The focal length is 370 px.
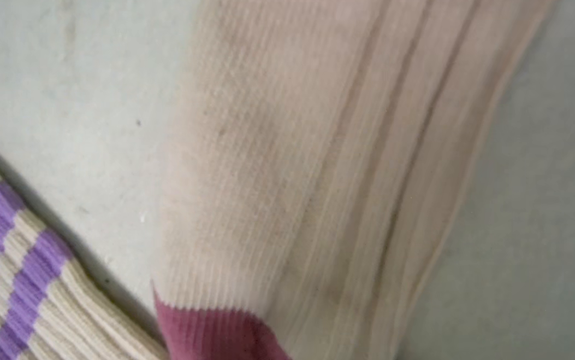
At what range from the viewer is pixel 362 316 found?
85mm

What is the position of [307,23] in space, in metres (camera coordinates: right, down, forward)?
(0.004, -0.028, 0.072)

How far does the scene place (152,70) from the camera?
0.318 ft

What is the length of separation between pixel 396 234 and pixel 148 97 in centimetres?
7.1

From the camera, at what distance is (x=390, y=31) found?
68 millimetres

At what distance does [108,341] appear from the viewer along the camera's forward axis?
0.418 ft

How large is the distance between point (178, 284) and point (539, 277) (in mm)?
86

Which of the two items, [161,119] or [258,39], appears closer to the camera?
[258,39]

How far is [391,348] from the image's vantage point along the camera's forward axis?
87mm

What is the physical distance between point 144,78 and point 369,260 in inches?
2.82

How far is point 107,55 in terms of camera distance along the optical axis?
0.101 metres

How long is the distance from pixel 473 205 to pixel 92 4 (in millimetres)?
105

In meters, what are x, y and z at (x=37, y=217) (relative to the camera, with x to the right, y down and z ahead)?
(-0.086, 0.012, 0.129)

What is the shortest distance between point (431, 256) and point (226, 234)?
4.8cm

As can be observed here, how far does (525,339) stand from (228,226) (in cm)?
7.2

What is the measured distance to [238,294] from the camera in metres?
0.092

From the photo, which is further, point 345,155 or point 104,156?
point 104,156

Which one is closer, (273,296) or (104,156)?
(273,296)

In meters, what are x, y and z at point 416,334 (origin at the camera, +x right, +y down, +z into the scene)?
(0.032, 0.036, 0.090)

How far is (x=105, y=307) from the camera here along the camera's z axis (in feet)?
0.406

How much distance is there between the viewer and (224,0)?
0.262 ft
